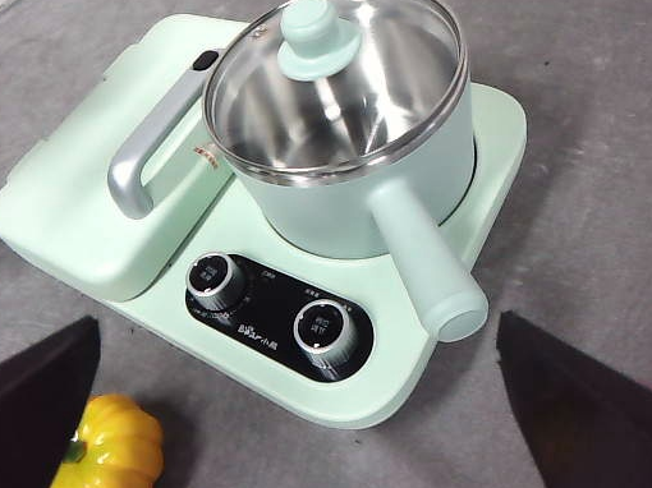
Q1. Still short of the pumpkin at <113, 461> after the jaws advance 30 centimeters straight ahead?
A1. no

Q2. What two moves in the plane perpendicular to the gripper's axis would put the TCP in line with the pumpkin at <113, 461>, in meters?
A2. left by 0.107 meters; down by 0.193 meters

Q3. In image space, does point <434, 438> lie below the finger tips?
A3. yes

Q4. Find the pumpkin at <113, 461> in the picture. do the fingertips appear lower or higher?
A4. higher

